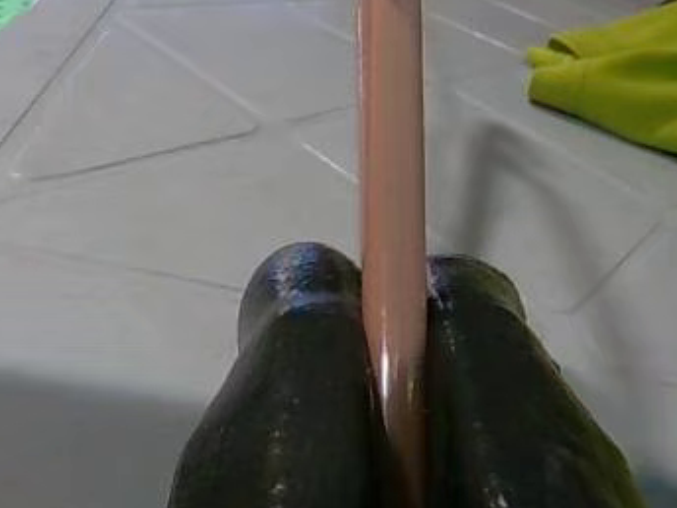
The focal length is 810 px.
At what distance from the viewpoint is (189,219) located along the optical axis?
0.180 metres

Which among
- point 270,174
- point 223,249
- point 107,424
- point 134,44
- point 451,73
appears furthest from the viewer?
point 451,73

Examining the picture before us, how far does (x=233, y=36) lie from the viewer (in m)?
0.315

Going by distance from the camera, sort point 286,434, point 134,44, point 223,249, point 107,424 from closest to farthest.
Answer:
point 286,434 → point 107,424 → point 223,249 → point 134,44

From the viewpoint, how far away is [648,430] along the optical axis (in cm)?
16.2

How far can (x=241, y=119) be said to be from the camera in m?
0.241

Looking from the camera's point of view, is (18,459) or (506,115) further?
(506,115)

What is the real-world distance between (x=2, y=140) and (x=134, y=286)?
66mm

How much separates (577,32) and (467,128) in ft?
0.494

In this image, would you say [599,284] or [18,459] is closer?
[18,459]

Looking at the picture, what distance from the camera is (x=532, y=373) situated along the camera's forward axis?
0.227 ft

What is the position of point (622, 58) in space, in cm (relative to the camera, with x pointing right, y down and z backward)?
(12.4, -8.6, -34.4)

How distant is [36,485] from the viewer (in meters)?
0.136

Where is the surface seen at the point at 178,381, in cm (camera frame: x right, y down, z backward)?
(-2.7, 2.1, -13.3)

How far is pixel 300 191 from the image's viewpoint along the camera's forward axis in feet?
0.687

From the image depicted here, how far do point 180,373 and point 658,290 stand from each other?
146mm

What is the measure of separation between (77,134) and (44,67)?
48 mm

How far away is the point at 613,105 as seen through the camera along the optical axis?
0.340 metres

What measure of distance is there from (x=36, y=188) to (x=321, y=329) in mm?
124

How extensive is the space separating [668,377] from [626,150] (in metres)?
0.167

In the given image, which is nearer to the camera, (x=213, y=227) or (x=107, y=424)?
(x=107, y=424)

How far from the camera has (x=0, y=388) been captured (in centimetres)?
12.7

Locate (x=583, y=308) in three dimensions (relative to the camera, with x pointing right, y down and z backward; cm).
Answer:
(6.2, 1.4, -20.1)
